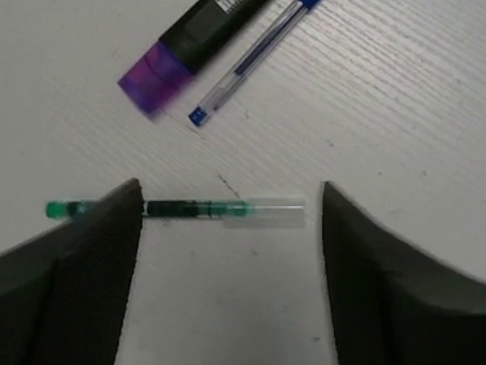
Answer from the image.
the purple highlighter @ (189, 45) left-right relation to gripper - left
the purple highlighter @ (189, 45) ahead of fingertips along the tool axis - 12.0 cm
